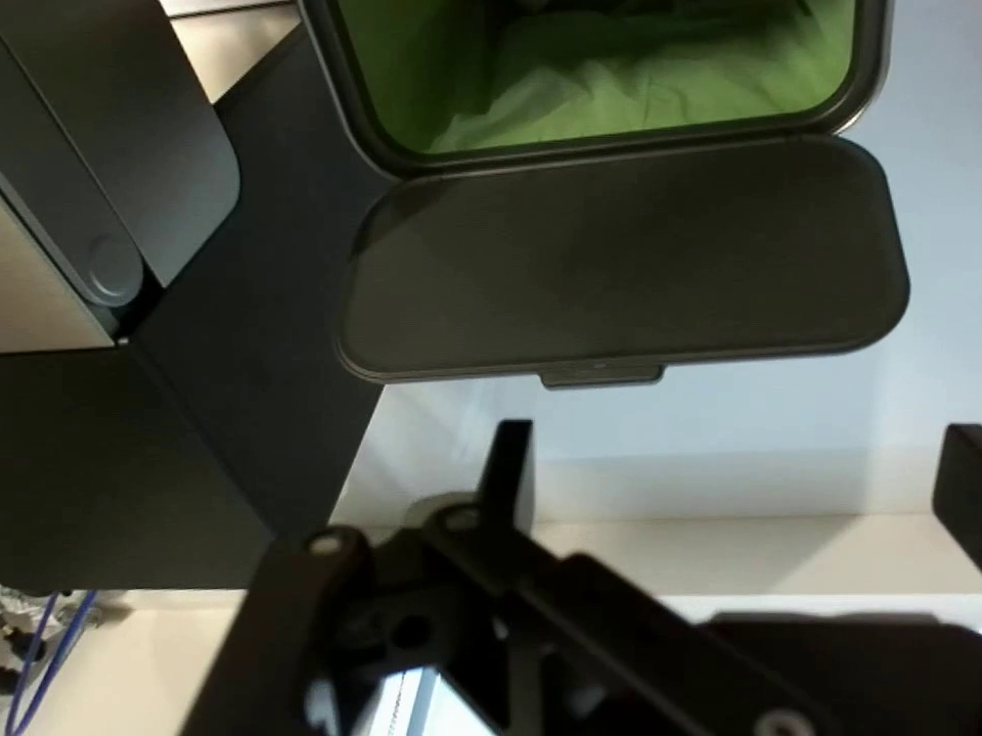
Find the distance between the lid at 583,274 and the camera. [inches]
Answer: about 12.1 inches
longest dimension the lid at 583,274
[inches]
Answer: about 9.0 inches
